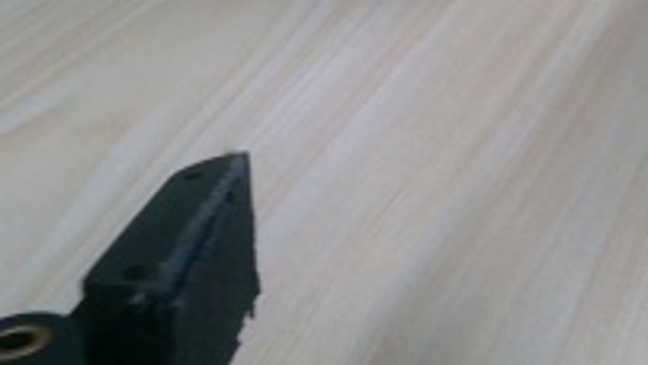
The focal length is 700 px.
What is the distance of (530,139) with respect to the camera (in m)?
0.212

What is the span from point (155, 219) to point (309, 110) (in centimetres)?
13.0

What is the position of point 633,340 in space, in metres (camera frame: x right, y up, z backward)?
(0.082, -0.042, -0.177)

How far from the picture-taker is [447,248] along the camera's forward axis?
0.622 ft

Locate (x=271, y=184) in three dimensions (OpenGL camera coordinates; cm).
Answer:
(-1.4, 0.0, -19.6)

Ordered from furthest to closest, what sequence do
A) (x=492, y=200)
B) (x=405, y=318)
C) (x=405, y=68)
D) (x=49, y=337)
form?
1. (x=405, y=68)
2. (x=492, y=200)
3. (x=405, y=318)
4. (x=49, y=337)

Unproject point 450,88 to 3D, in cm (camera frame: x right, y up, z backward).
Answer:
(4.1, 3.1, -22.1)

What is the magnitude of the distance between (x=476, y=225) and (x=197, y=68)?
0.097 metres

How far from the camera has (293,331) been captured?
0.174 m

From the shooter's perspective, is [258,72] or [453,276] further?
[258,72]

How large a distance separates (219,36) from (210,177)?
0.452ft

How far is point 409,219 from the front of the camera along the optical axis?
0.194 metres

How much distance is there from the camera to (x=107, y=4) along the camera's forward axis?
0.750ft

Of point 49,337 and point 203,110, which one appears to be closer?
point 49,337

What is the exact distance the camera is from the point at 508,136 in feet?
0.698

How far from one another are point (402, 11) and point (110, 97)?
0.329 ft

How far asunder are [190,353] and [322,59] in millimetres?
159

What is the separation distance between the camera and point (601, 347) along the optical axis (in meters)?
0.176

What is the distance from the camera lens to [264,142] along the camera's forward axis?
0.669 ft

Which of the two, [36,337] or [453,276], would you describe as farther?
[453,276]

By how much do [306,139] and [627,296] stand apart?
0.330 ft

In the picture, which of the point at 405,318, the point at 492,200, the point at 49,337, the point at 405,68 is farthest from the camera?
the point at 405,68

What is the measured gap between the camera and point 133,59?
8.54 inches
